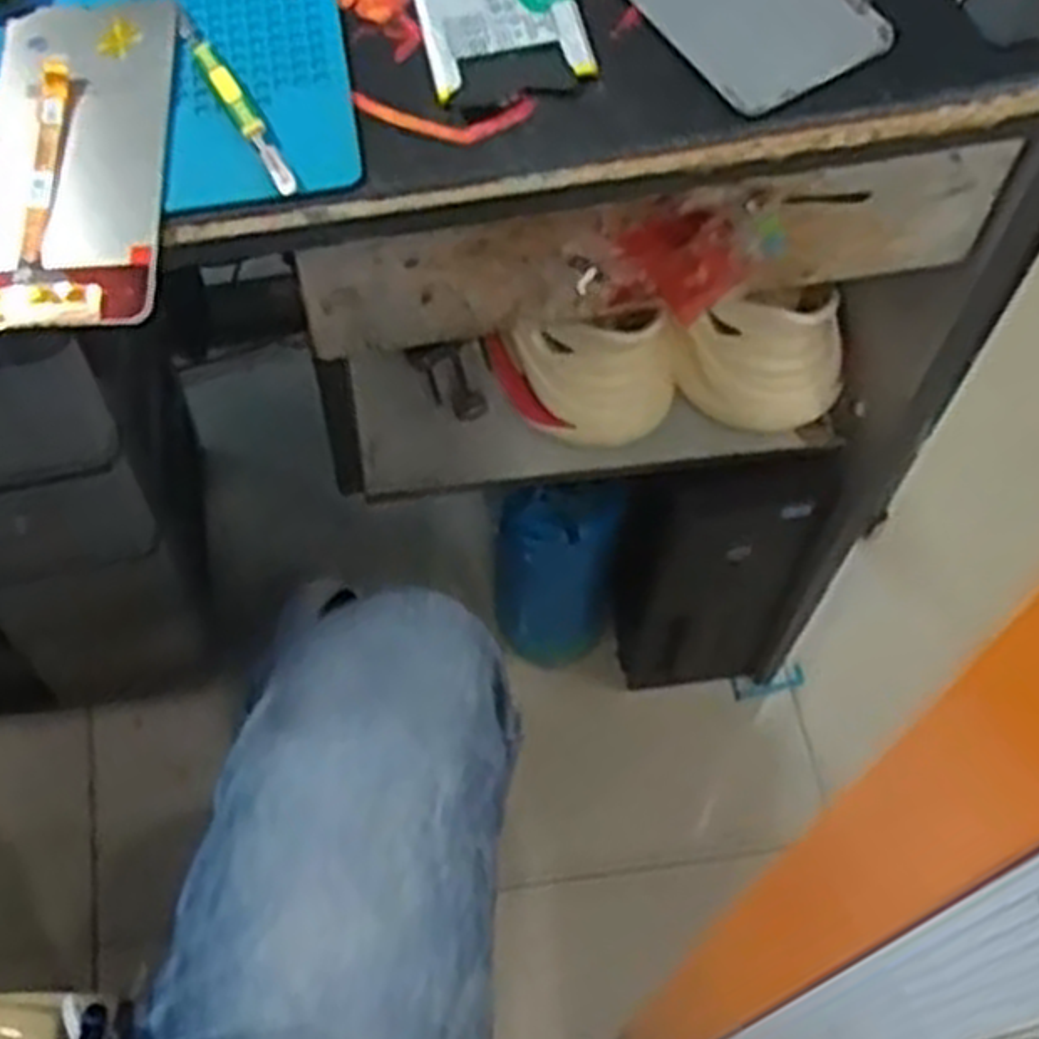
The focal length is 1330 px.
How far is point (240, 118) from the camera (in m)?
0.51
